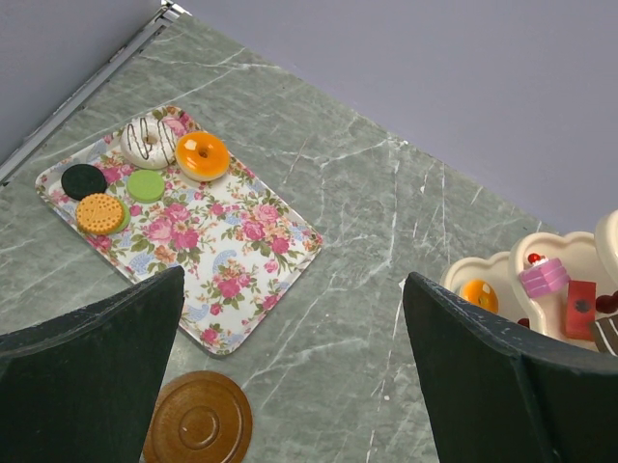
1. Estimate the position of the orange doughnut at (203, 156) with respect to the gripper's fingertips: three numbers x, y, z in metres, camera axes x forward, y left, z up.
(0.353, 0.133, 0.120)
